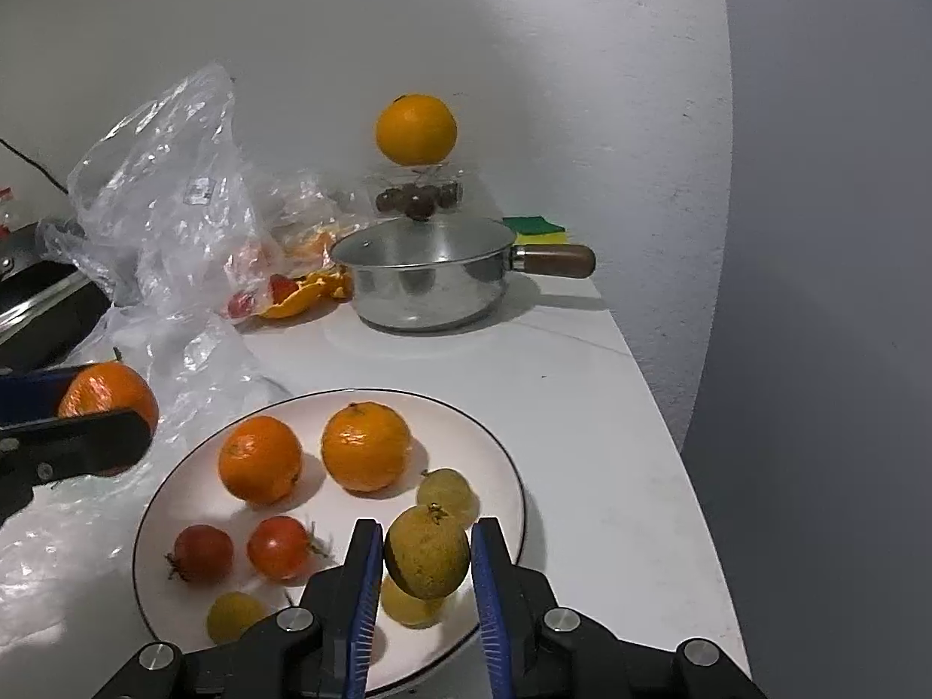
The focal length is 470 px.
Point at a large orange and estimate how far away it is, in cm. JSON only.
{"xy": [367, 438], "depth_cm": 20.9}
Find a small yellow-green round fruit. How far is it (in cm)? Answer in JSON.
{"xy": [425, 547], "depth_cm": 11.4}
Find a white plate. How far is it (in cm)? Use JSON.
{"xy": [451, 438], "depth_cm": 23.3}
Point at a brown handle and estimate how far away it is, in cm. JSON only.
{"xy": [534, 258], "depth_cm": 36.6}
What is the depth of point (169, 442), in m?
0.229
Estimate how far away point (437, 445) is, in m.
0.239
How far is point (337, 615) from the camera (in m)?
0.081
